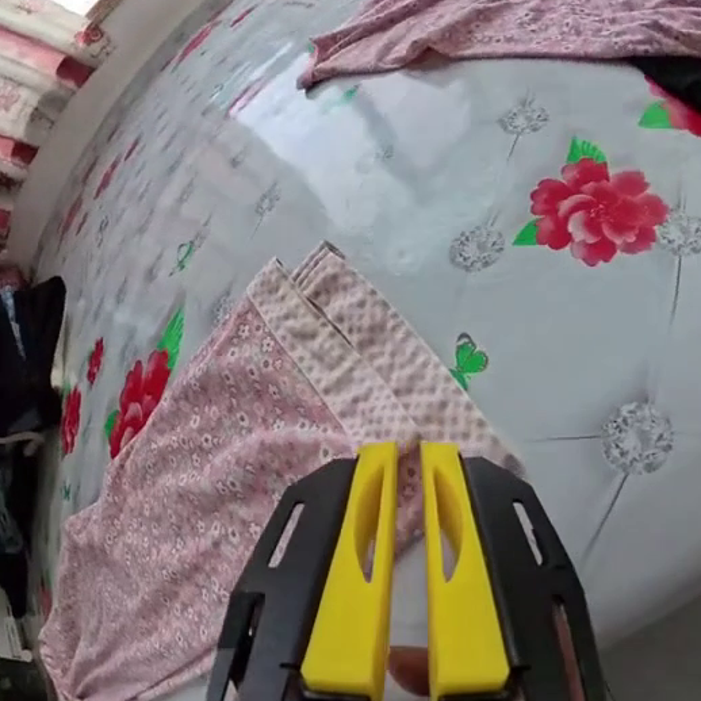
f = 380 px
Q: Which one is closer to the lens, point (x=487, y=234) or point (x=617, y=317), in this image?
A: point (x=617, y=317)
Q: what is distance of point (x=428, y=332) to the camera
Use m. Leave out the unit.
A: 0.24
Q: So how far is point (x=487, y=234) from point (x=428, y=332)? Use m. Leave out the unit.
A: 0.08
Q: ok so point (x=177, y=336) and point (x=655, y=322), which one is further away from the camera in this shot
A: point (x=177, y=336)
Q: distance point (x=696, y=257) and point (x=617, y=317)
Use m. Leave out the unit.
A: 0.06
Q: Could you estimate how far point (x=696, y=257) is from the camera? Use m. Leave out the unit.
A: 0.16
